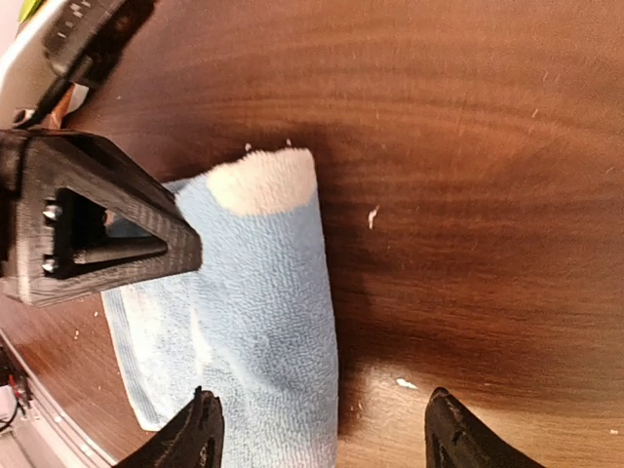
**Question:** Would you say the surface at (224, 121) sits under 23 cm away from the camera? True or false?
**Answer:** True

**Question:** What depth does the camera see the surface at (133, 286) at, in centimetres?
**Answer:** Roughly 16.0 cm

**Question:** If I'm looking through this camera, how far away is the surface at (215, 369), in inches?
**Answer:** Roughly 4.9 in

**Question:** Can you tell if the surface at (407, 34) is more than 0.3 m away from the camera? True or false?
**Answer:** False

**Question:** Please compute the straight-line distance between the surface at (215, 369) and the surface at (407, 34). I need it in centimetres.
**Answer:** Roughly 16.0 cm

